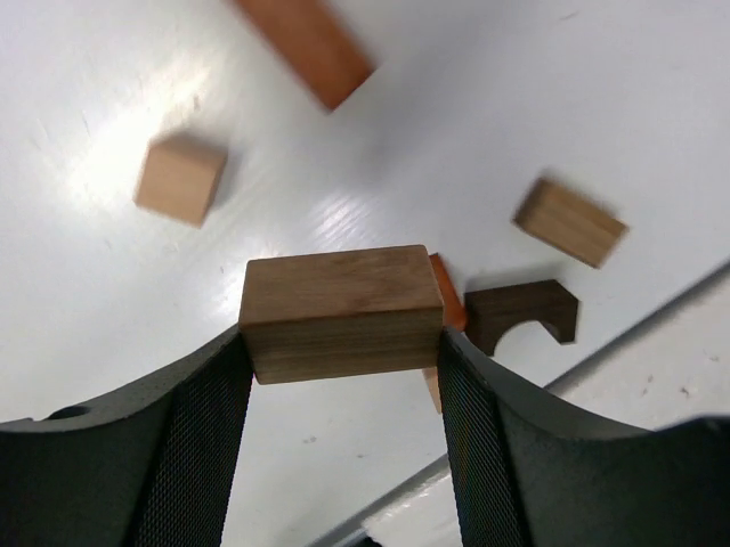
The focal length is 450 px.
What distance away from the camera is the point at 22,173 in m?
0.222

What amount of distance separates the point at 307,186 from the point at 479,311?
0.396 ft

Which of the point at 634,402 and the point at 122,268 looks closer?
the point at 122,268

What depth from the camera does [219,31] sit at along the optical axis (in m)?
0.207

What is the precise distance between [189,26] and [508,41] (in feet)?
0.508

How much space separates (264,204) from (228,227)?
0.024m

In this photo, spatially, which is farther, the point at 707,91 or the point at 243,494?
the point at 243,494

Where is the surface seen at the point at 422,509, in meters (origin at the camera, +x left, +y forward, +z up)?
(-0.047, 0.355, -0.187)

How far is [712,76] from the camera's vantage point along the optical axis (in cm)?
24.4

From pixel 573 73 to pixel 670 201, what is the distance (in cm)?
10.7

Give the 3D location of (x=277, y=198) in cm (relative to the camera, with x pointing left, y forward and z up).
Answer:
(4.7, 24.3, 4.2)

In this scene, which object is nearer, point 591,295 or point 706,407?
point 591,295

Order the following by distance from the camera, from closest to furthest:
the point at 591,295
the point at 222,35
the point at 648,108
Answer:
the point at 222,35, the point at 648,108, the point at 591,295

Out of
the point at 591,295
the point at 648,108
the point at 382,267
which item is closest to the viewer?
the point at 382,267

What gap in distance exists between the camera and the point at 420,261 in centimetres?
14.1

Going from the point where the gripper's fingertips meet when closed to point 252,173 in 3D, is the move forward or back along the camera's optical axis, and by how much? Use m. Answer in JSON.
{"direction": "forward", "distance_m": 0.087}

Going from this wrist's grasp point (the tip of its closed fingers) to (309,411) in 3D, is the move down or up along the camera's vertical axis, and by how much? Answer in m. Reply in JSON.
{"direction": "down", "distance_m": 0.076}

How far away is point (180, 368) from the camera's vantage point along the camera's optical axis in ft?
0.331

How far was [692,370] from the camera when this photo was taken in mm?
328

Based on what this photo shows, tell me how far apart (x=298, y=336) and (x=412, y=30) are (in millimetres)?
169

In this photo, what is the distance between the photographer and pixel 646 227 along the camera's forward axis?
0.278 meters

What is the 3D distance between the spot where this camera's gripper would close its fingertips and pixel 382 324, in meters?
0.025

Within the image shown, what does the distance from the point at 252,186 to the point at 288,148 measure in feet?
0.091

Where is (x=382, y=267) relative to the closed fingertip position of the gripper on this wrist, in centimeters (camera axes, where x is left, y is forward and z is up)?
(-1.2, -1.0, 2.1)

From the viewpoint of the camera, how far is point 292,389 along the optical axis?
0.297 m

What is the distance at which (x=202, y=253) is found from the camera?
0.250 meters

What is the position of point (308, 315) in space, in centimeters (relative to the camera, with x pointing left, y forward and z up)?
(1.5, 12.5, -1.1)
